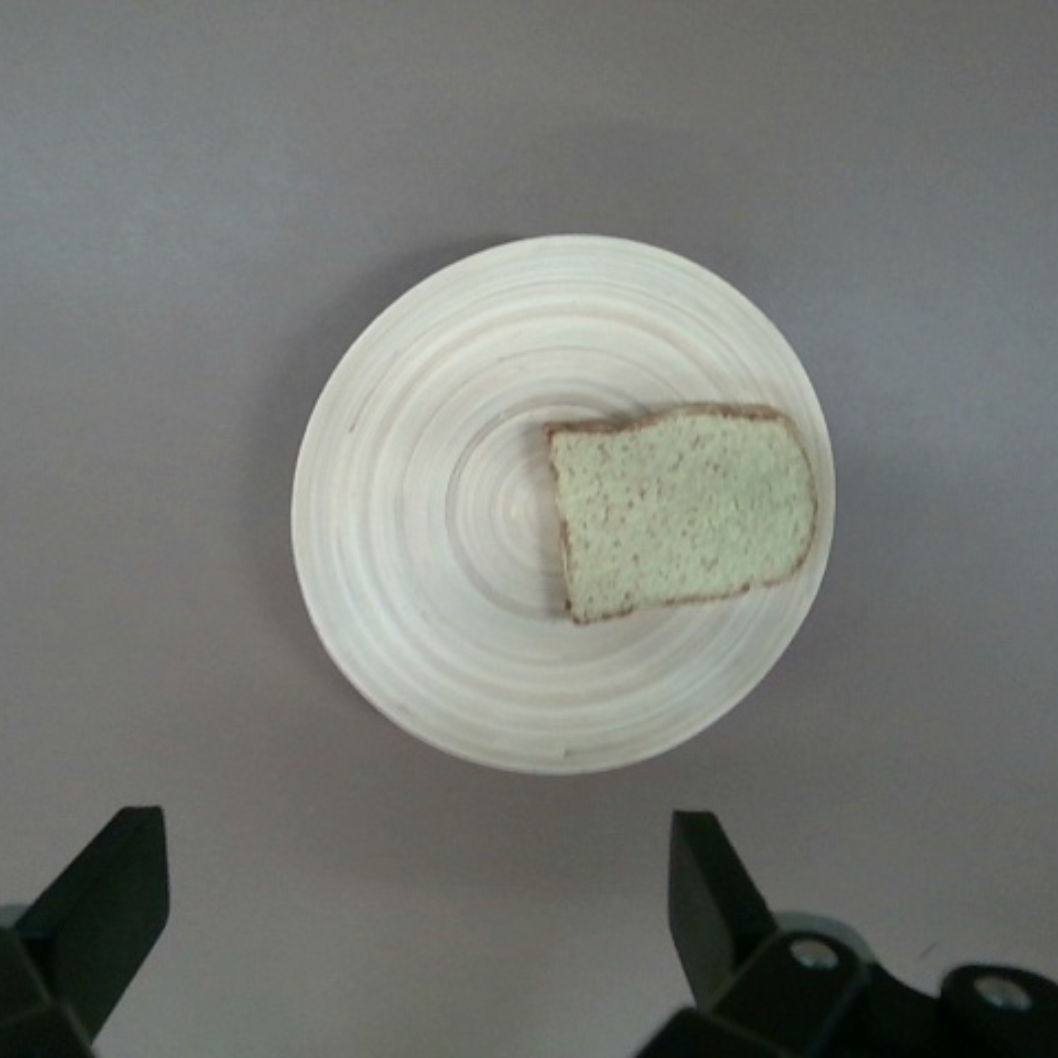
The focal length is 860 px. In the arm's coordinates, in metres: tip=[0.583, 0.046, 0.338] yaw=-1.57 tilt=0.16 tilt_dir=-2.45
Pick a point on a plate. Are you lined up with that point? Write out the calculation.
Plate: at (422, 510)
Spot straight below the gripper: (393, 528)
Gap right in the picture ≈ 0.017 m
Gap up in the picture ≈ 0.009 m
Picture right, in the arm's axes = (cos(yaw), sin(yaw)) = (cos(-1.57), sin(-1.57)) = (0.001, -1.000)
Picture up, in the arm's axes = (-sin(yaw), cos(yaw)) = (1.000, 0.001)
Move = gap right * picture right + gap up * picture up = 0.017 * (0.001, -1.000) + 0.009 * (1.000, 0.001) = (0.009, -0.017) m
Target = tip + move = (0.583, 0.046) + (0.009, -0.017) = (0.592, 0.029) m
Distance to move = sqrt(0.009^2 + (-0.017)^2) = 0.019 m
Lined up (within 0.02 m)? 0.019 < 0.02, so yes
